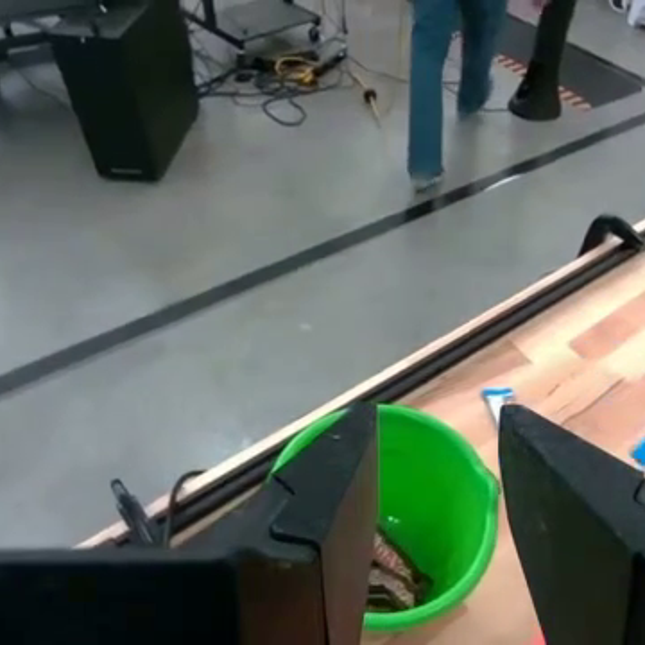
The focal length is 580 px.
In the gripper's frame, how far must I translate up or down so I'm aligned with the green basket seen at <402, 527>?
down 28.9 centimetres
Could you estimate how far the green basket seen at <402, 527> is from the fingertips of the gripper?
43.8 centimetres
